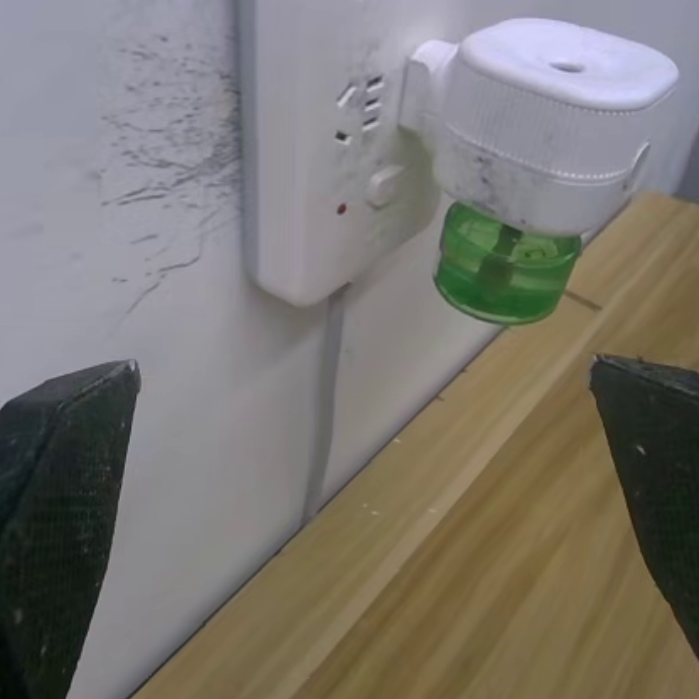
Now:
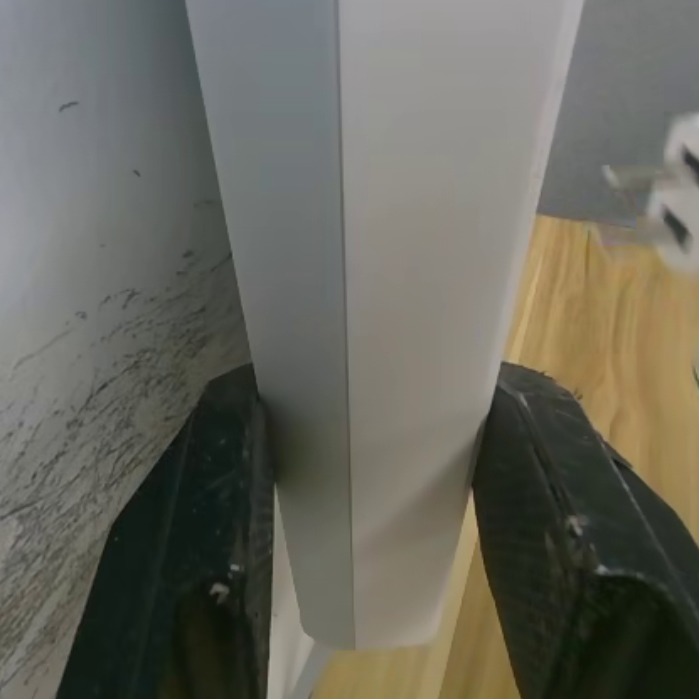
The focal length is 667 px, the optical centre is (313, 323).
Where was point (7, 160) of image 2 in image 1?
out of view
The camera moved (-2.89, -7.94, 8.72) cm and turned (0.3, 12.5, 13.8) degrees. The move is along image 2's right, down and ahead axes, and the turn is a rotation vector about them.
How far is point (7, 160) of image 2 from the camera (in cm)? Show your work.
In image 1: out of view, so can't triangulate
Depth ≈ 6.8 cm
